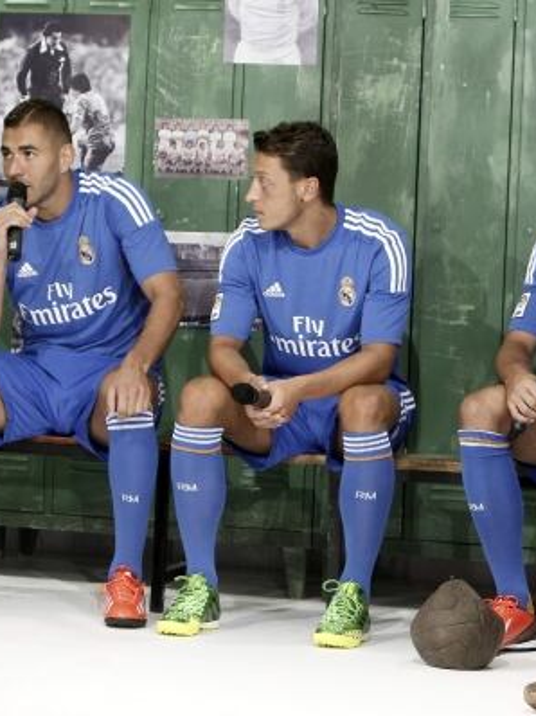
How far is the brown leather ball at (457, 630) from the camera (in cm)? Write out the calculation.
Edges: (409, 628), (504, 628)
True span: about 19.2 cm
Span in the image = 504 - 409 = 95 px
Focal length: about 1970 px
Depth = focal length * true span / span in the image = 1970 * 19.2 / 95 = 398.1 cm
